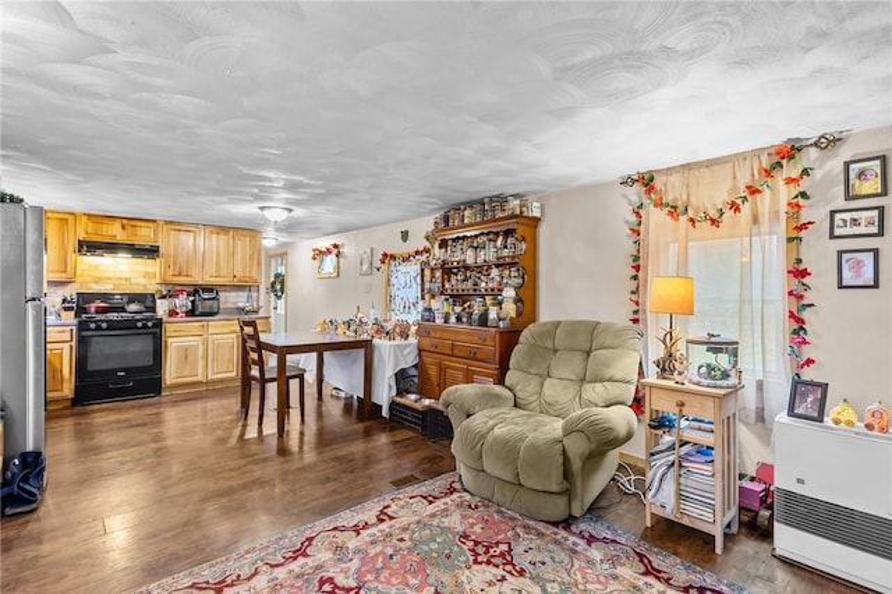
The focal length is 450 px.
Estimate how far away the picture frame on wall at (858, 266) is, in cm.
244.3
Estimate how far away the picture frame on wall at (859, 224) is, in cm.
244.7
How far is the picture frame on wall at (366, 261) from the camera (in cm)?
622.7
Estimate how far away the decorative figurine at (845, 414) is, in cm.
218.6
